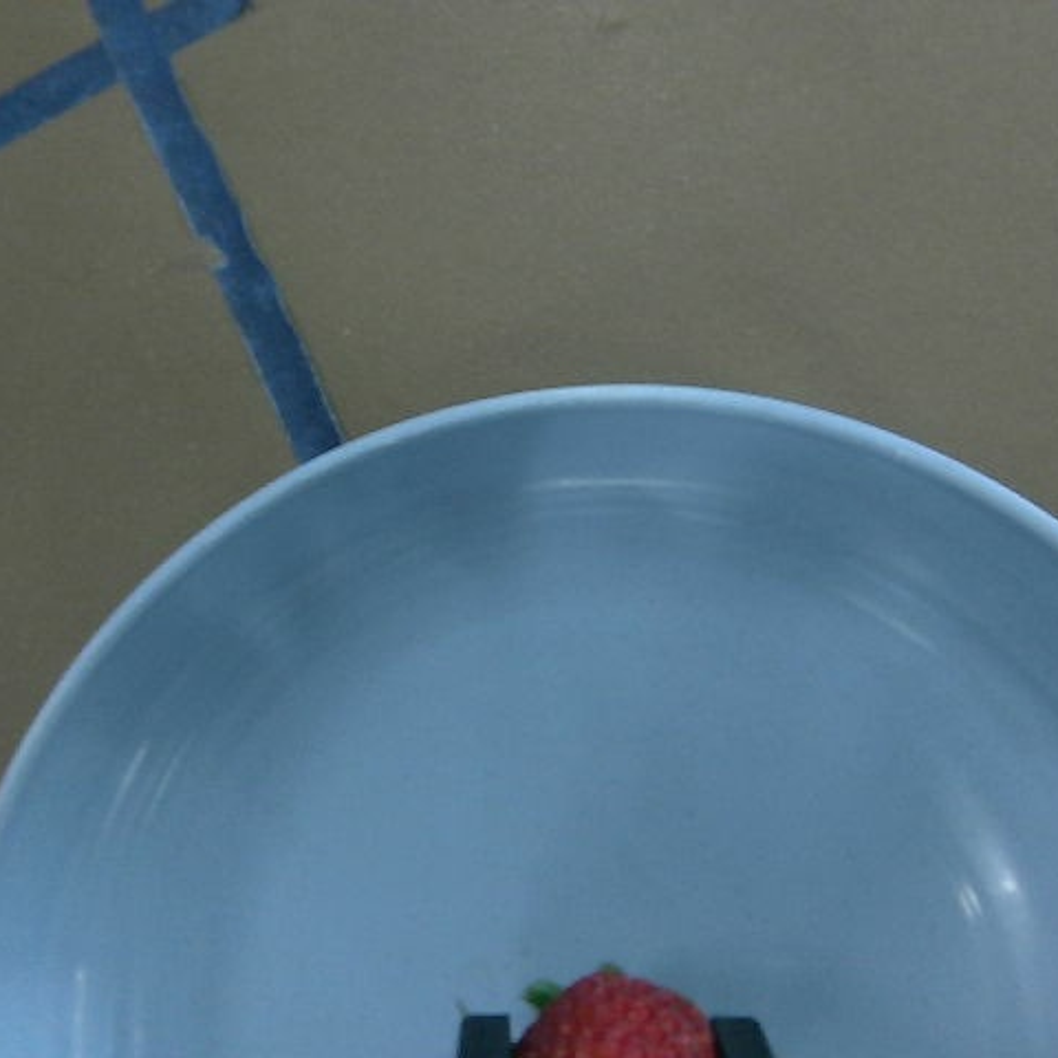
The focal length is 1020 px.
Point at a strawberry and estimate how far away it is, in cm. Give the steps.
Position in the image: (613, 1015)
Opposite edges: (538, 1011), (699, 1011)
Size in the image = 699 - 538 = 161 px
True size ≈ 2.2 cm
Distance = focal length × true size / size in the image = 1020 × 2.2 / 161 = 13.9 cm
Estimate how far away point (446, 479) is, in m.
0.158
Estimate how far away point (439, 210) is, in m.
0.181
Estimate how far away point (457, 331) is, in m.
0.178
